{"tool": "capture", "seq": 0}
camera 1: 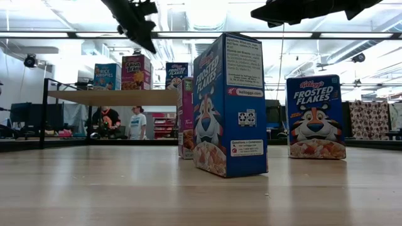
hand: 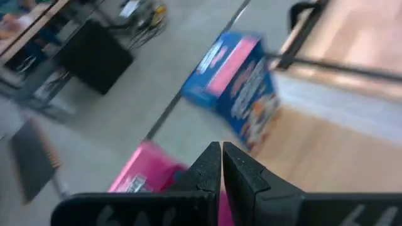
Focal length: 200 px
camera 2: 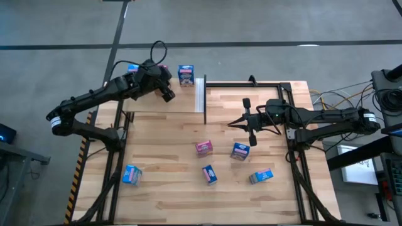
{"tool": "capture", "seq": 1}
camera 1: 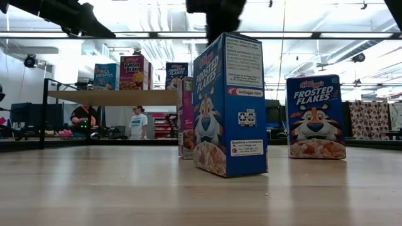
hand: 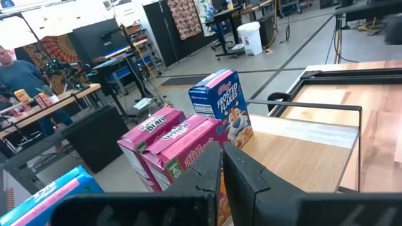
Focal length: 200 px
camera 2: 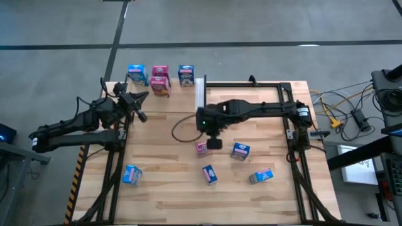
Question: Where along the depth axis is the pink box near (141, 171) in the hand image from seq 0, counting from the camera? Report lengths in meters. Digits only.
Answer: 0.14

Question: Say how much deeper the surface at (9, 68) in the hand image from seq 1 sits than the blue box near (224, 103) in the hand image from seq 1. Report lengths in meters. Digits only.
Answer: 2.02

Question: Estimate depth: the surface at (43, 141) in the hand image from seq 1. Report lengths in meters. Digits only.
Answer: 2.32

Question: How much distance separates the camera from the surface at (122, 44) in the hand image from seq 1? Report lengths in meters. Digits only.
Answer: 3.06

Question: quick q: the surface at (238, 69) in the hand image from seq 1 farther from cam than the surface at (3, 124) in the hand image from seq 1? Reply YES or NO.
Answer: YES.

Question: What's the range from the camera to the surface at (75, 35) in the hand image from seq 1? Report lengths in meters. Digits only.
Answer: 2.63

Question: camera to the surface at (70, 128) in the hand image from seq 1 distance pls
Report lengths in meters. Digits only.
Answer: 2.20

